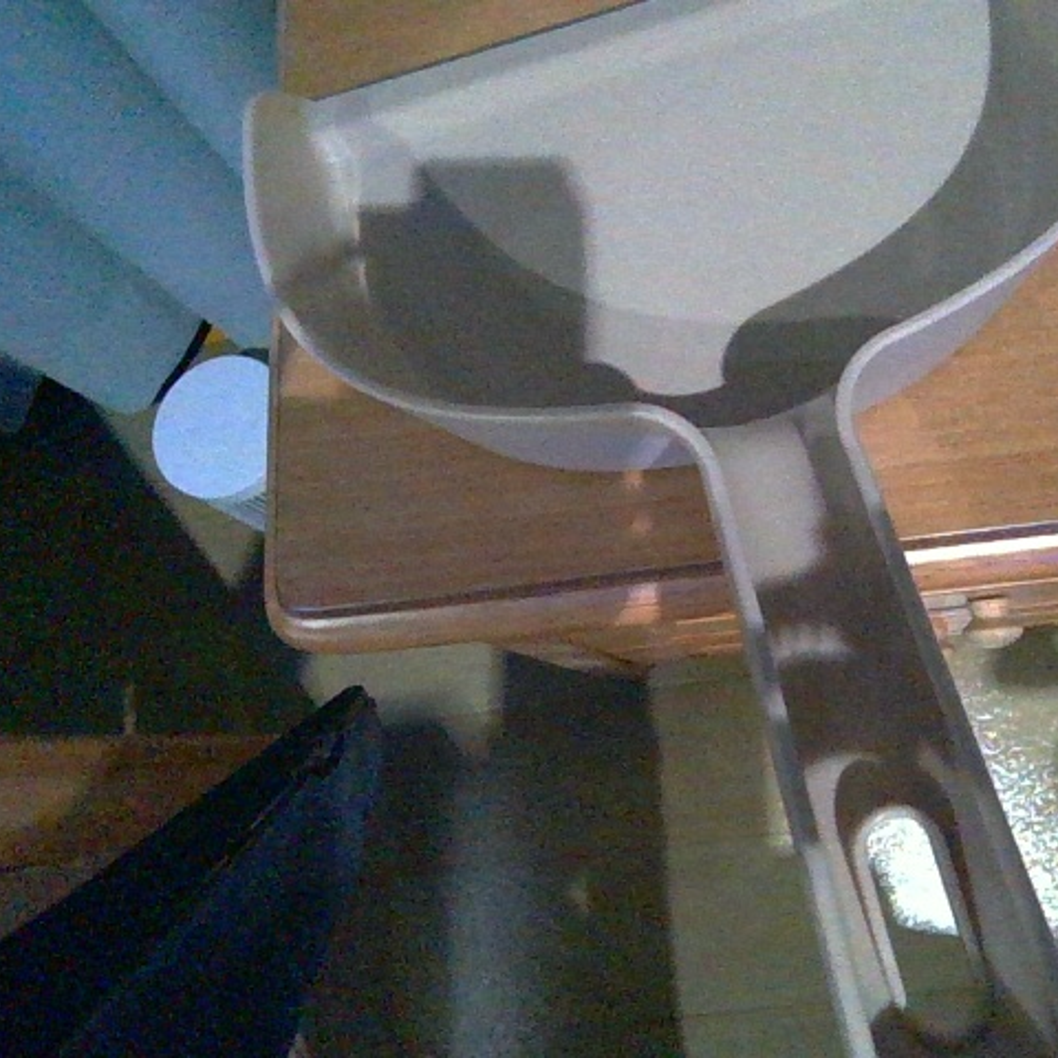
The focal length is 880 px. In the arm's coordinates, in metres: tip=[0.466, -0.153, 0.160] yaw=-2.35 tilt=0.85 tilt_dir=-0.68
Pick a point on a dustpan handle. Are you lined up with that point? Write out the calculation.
Dustpan handle: at (867, 726)
Where the gripper would land if lowered vertically: (730, 815)
Offset right in the image ≈ 0.023 m
Offset up in the image ≈ 0.005 m
Image right, in the arm's axes = (cos(yaw), sin(yaw)) = (cos(-2.35), sin(-2.35)) = (-0.703, -0.711)
Image up, in the arm's axes = (-sin(yaw), cos(yaw)) = (0.711, -0.703)
Move = offset right * image right + offset up * image up = 0.023 * (-0.703, -0.711) + 0.005 * (0.711, -0.703) = (-0.013, -0.020) m
Target = tip + move = (0.466, -0.153) + (-0.013, -0.020) = (0.453, -0.173) m
Distance to move = sqrt((-0.013)^2 + (-0.020)^2) = 0.024 m
Lined up (within 0.02 m)? 0.024 >= 0.02, so no
